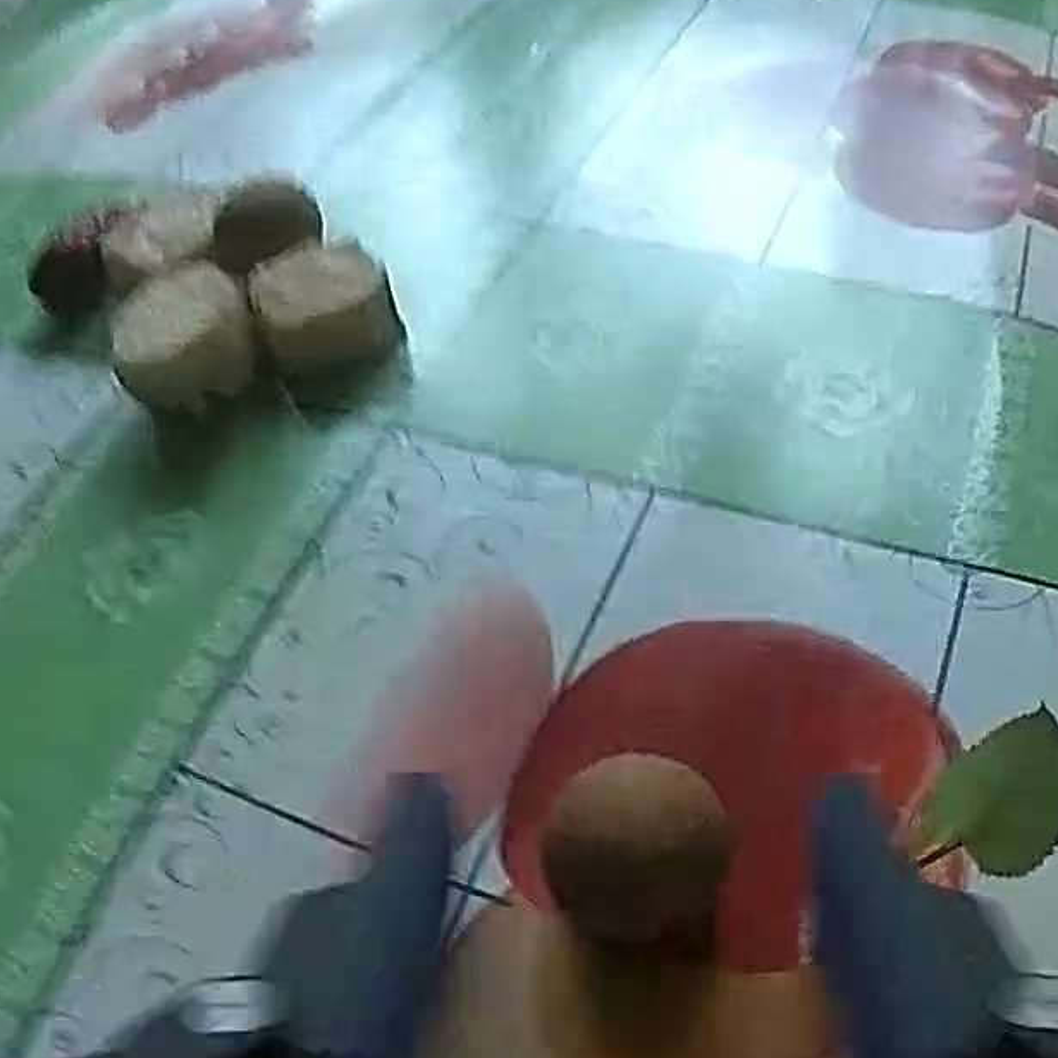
How much is the width of the brown fruit at (x=639, y=838)?
About 2.1 cm

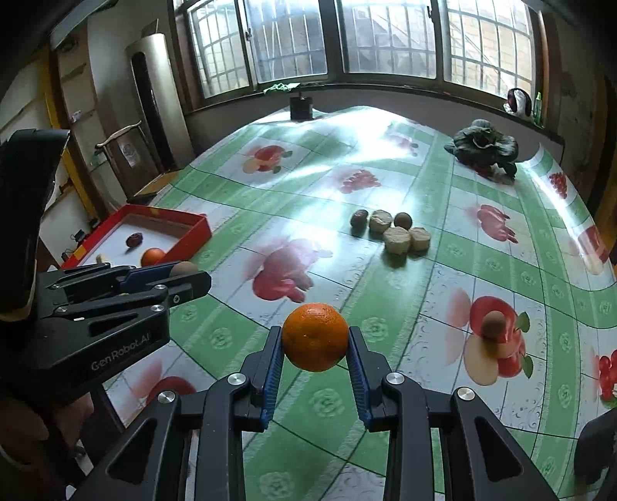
How much is the width of the small orange at (x=316, y=338)?
About 3.1 cm

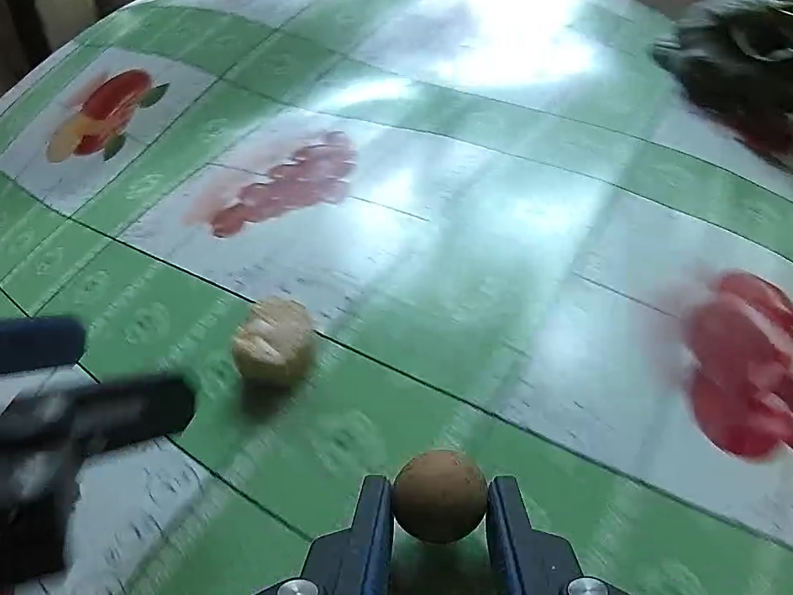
How much is the width of the small brown round fruit at (x=441, y=487)?
About 2.2 cm

